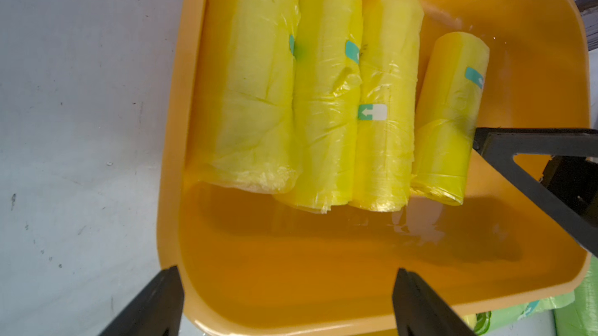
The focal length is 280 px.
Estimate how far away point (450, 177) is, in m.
0.204
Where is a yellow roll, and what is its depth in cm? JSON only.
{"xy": [451, 92], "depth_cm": 21.1}
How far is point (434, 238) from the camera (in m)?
0.254
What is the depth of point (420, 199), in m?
0.253
